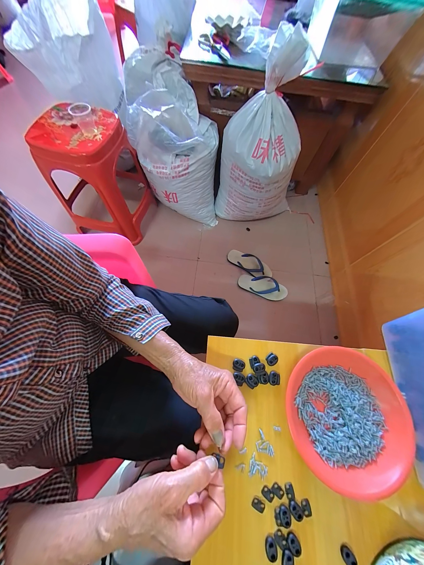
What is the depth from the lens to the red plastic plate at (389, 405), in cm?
31.3
